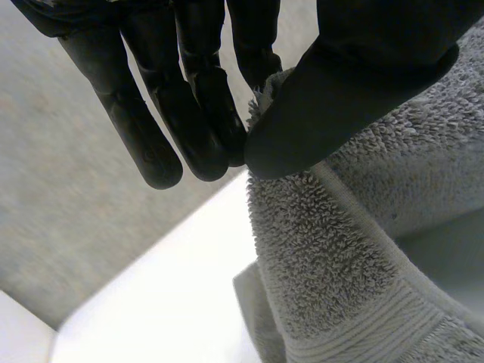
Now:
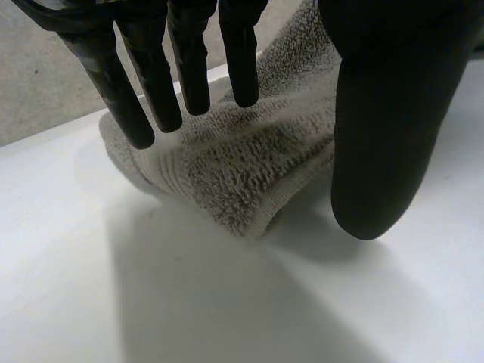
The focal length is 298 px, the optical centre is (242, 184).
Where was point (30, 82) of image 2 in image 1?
[147, 207]
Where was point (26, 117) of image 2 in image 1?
[149, 232]
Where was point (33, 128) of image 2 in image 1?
[154, 238]
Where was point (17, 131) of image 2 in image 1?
[145, 243]
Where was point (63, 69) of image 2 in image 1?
[166, 191]
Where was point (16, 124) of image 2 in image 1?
[144, 239]
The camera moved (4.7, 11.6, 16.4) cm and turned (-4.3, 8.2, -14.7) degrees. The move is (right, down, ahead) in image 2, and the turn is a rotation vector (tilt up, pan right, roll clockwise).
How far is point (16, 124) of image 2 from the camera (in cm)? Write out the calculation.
In image 1: (144, 239)
Lens distortion: small
Corrected for the turn = (144, 239) rotated by (4.3, -8.2, 14.7) degrees = (87, 185)
Disparity in x = 87 − 16 = 71 px
Pixels from centre = 87 − 242 = -155 px
Depth = (focal length × move right − pixels from centre × move ahead) ÷ disparity = (298 × 4.7 − (-155) × 16.4) ÷ 71 = (1400.6 − (-2542)) ÷ 71 = 3942.6 ÷ 71 = 55.5 cm
